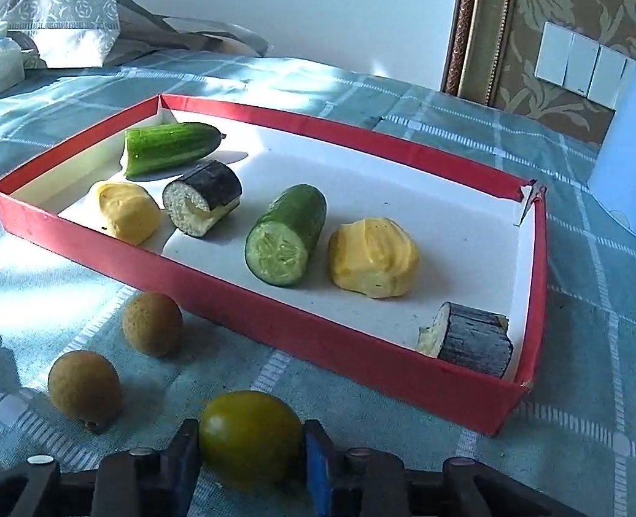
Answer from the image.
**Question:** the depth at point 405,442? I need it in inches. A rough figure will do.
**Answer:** Approx. 7 in.

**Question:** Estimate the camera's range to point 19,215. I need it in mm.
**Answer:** Approx. 229 mm.

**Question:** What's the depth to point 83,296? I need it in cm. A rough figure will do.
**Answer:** Approx. 22 cm.

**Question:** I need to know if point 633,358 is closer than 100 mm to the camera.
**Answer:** No.

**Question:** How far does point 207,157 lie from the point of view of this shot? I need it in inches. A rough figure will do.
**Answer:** Approx. 13 in.

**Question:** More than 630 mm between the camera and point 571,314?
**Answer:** No.

